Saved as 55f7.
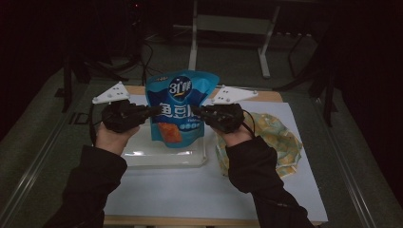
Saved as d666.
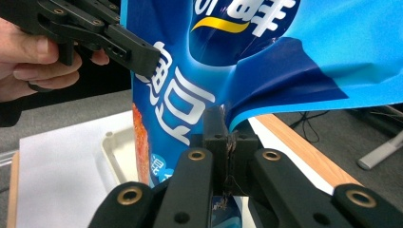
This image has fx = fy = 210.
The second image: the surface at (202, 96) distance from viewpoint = 11.5 cm.
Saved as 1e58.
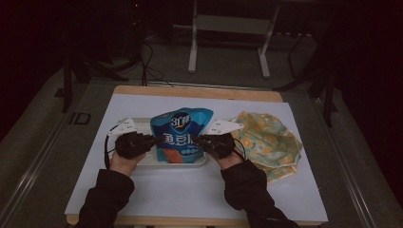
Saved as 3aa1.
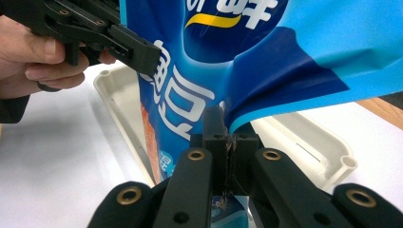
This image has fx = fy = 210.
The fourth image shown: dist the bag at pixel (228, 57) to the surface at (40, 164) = 28.0 cm.
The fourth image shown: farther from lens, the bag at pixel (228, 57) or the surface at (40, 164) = The surface at (40, 164).
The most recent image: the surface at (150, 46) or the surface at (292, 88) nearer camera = The surface at (292, 88).
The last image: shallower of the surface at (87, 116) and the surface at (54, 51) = The surface at (54, 51).
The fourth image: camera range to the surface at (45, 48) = 16.3 cm.
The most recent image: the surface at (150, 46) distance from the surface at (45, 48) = 9.6 cm.
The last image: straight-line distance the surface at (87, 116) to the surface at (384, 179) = 40.6 cm.
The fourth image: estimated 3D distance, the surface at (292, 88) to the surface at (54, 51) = 17.9 cm.
